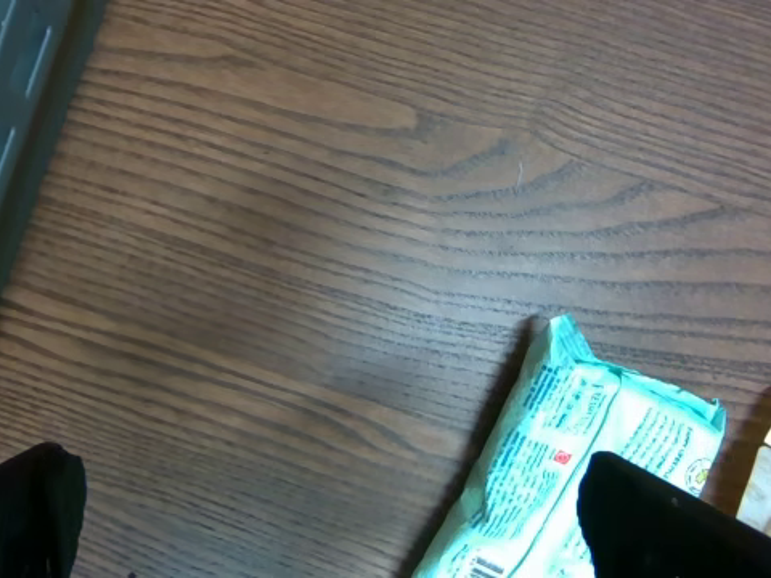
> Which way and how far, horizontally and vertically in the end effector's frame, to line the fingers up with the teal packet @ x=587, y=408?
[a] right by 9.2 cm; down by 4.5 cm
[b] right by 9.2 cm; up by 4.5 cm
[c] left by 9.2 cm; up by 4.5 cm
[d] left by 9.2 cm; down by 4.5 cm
[a] right by 9.2 cm; down by 4.5 cm
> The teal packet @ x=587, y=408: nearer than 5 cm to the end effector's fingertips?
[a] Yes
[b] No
[b] No
